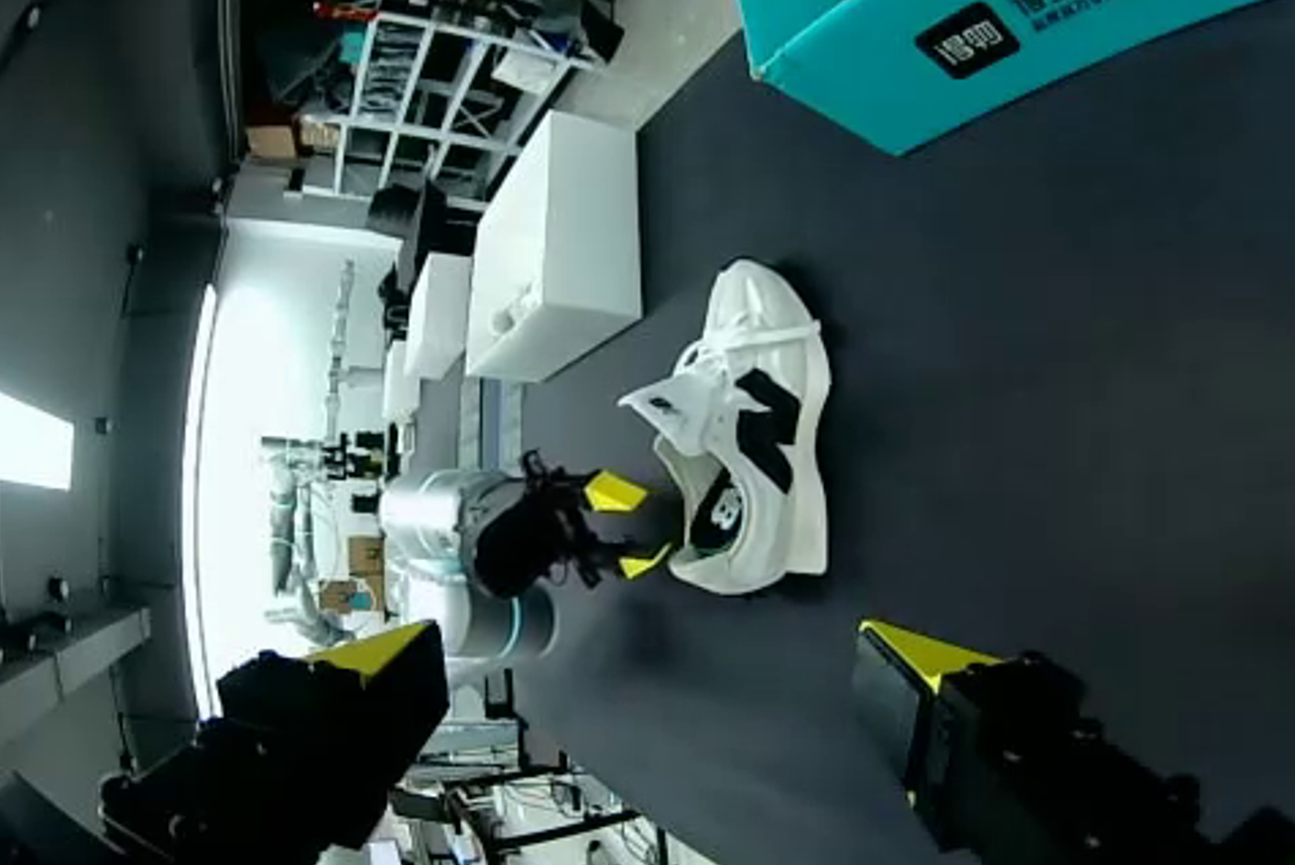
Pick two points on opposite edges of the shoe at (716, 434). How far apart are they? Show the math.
True span ≈ 14.1 cm
Opposite edges: (656, 451), (821, 405)
Span in pixels = √((821 - 656)² + (451 - 405)²) = 171 px
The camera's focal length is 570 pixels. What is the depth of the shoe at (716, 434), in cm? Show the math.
Distance from the camera = focal length × true span / span in pixels = 570 × 14.1 / 171 = 47.0 cm
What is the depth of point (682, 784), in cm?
58.5
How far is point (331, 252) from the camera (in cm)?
438.7
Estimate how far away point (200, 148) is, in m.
3.204
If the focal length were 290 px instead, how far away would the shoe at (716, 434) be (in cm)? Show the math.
Distance from the camera = focal length × true span / span in pixels = 290 × 14.1 / 171 = 23.9 cm
